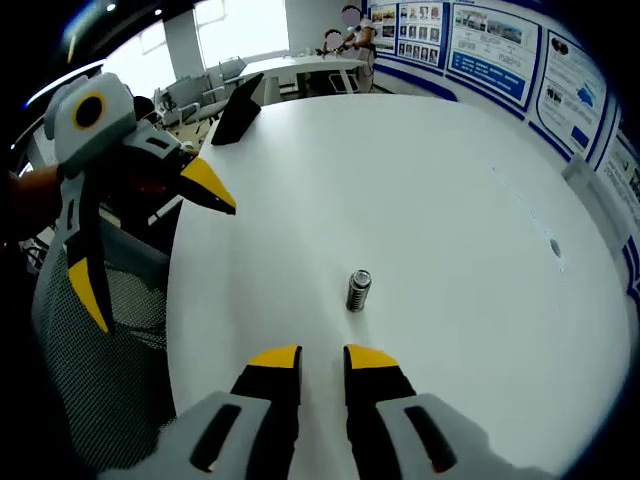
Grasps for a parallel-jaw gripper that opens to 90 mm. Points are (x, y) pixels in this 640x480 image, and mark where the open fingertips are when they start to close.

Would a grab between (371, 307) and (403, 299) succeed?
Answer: No

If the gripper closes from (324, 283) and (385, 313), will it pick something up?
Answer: Yes

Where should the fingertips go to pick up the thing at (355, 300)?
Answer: [[335, 287], [379, 299]]

